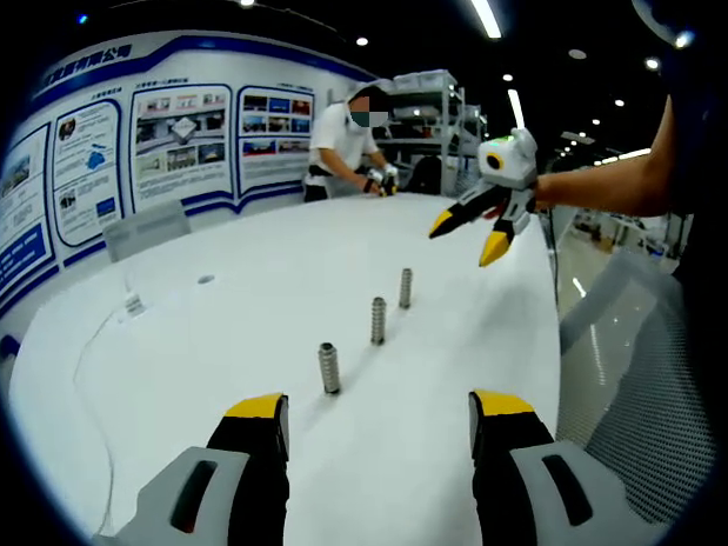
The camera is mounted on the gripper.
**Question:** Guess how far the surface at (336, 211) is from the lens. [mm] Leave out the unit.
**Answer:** 1067

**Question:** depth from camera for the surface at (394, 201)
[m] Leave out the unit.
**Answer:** 1.362

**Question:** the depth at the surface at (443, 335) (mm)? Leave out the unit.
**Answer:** 294

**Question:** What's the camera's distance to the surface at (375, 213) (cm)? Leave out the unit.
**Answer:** 100.9

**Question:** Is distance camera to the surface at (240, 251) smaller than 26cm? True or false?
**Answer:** false

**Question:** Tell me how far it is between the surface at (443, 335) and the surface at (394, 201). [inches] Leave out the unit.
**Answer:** 46.2

